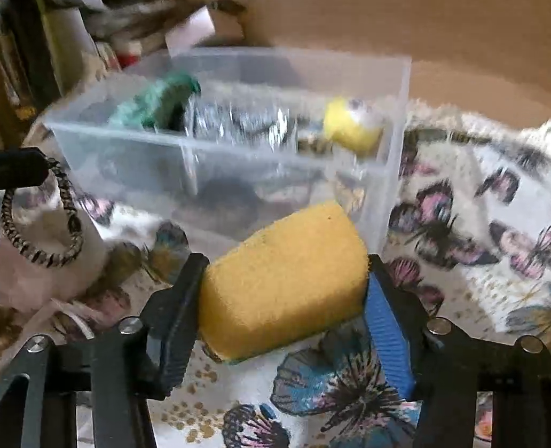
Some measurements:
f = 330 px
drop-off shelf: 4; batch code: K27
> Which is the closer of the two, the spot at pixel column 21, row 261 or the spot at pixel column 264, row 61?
The spot at pixel column 21, row 261.
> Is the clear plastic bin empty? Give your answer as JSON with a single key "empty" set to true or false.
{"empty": false}
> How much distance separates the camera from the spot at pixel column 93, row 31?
30.8 centimetres.
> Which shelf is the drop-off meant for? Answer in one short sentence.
The drop-off is meant for shelf 4.
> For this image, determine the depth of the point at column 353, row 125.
23.5 centimetres.
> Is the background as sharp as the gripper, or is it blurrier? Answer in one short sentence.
The background is blurrier than the gripper.
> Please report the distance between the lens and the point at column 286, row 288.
10.1 centimetres.
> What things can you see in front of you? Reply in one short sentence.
I can see a shiny orange-gold packet, a clear plastic bin with a few items in it, a flower-patterned cloth and black gripper fingers.
